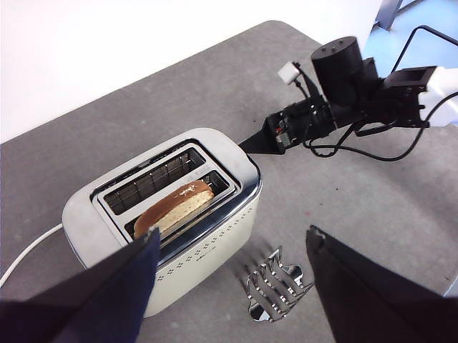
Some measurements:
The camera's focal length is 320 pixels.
Which is closer, the toaster @ (208, 244) or the slice @ (175, 207), to the gripper fingertips? Tell me briefly.
Answer:
closer: the slice
